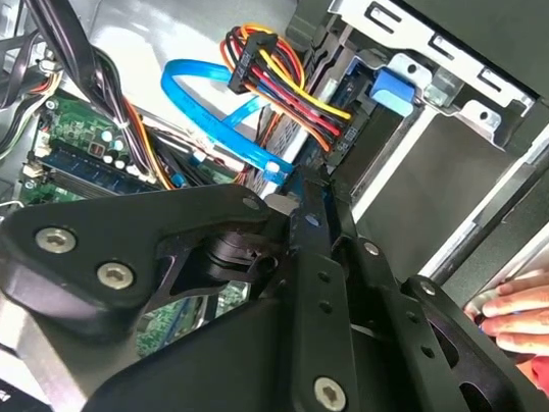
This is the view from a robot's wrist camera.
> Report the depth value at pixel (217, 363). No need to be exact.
approx. 7 cm
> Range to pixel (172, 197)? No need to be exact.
approx. 10 cm
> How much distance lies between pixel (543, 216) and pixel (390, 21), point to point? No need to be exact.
approx. 10 cm
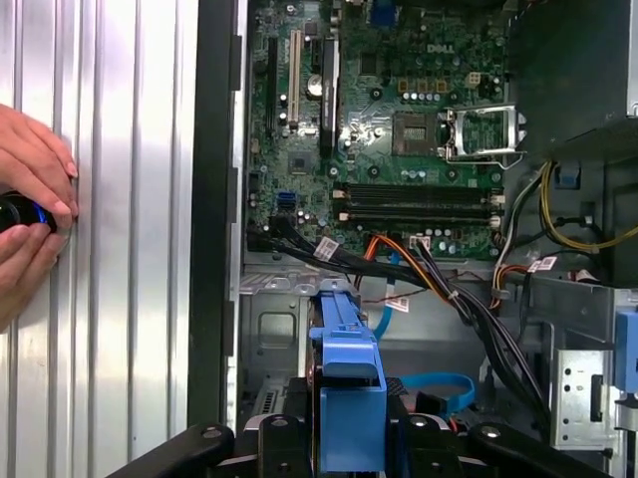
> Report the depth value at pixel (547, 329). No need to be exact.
approx. 30 cm
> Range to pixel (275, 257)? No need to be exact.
approx. 39 cm
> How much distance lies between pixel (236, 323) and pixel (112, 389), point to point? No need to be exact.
approx. 25 cm
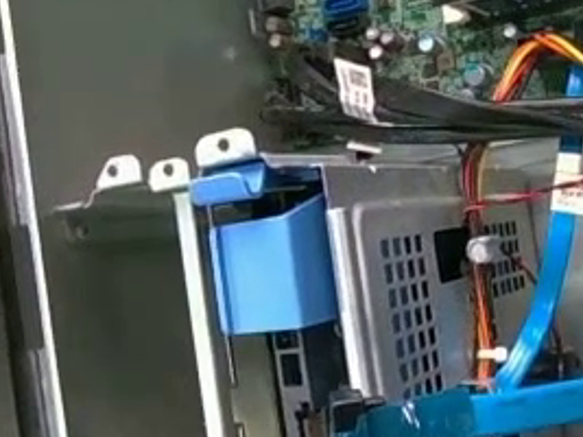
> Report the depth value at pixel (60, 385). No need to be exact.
approx. 23 cm
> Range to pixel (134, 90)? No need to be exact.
approx. 29 cm
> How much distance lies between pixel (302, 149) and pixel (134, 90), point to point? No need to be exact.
approx. 10 cm
